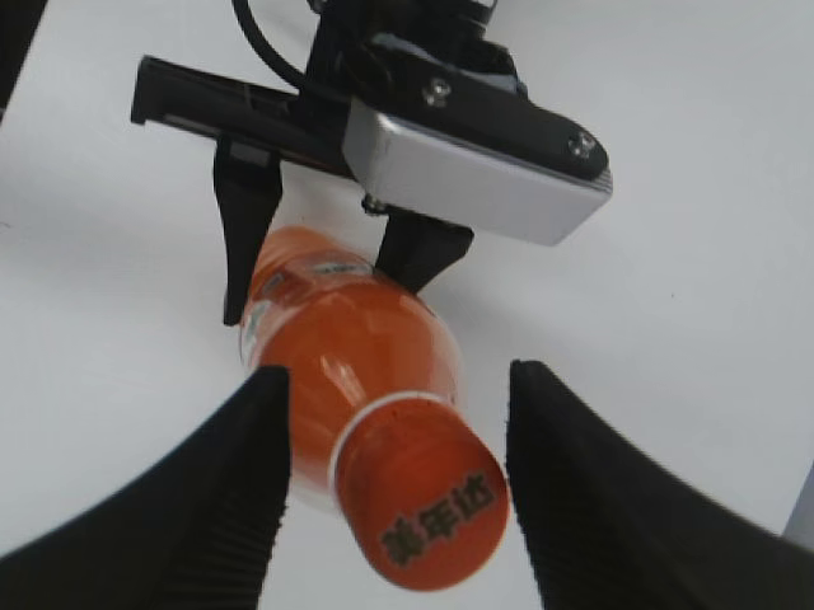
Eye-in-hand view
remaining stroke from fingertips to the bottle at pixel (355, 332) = 0.03 m.
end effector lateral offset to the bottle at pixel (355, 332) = 0.01 m left.
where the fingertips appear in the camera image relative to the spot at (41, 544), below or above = Above.
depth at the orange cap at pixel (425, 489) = 0.11 m.
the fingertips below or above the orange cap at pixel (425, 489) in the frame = Above.
